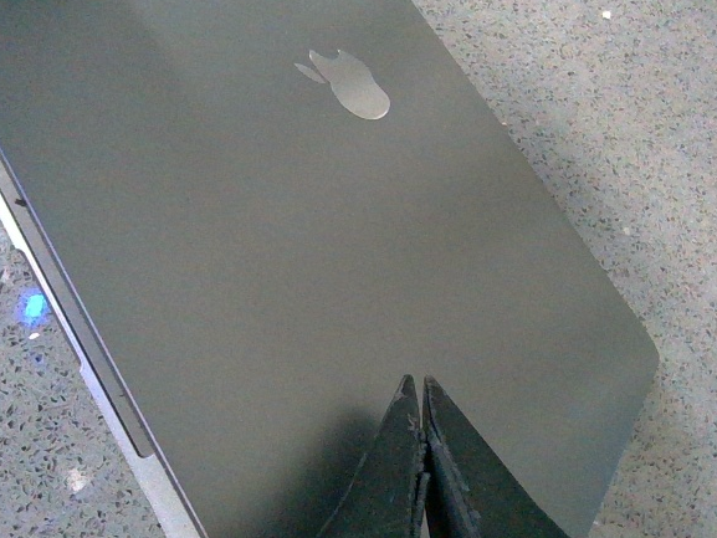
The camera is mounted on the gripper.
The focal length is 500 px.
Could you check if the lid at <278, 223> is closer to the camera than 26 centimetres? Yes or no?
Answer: yes
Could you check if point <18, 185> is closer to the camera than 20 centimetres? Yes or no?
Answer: yes
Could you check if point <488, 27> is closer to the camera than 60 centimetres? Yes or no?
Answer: yes
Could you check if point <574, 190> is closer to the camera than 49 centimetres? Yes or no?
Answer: yes
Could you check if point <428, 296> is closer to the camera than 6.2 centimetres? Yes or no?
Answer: no
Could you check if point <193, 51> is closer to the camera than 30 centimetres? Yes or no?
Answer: yes
